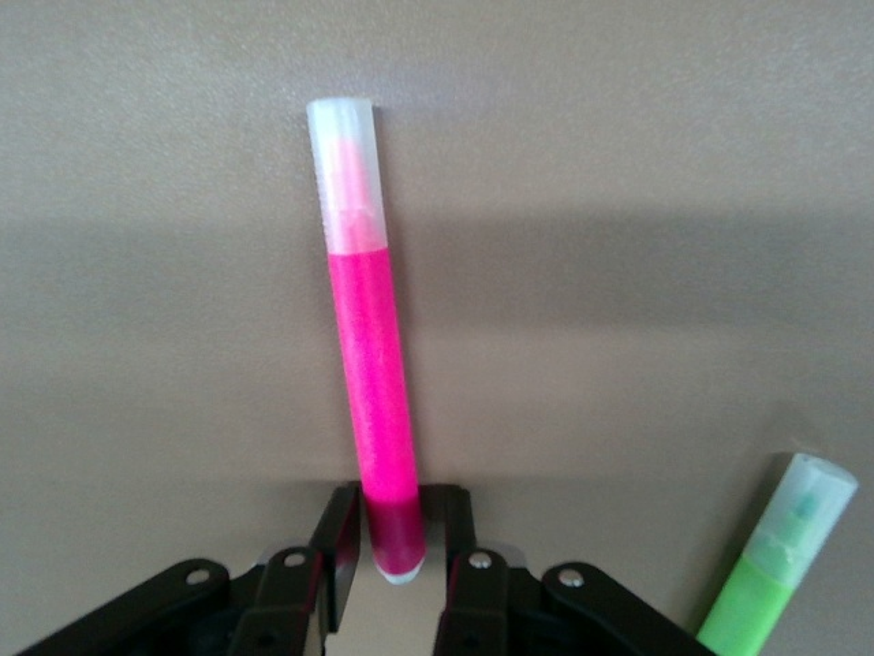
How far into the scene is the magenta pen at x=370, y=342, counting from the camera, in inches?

5.3 inches.

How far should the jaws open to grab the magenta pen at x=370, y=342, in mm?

The magenta pen at x=370, y=342: about 16 millimeters.

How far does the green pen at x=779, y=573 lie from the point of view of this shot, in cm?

The camera is 15.0 centimeters from the green pen at x=779, y=573.

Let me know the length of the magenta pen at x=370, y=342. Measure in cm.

It's 13.1 centimeters long.

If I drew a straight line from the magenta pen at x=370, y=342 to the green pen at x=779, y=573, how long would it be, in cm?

About 13.3 centimeters apart.

